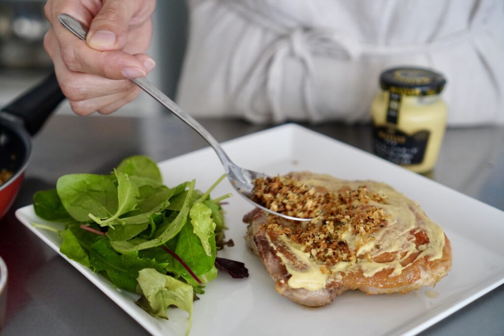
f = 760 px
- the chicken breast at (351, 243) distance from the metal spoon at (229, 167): 11 cm.
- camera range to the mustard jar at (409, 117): 59 cm.
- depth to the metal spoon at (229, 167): 52 cm.
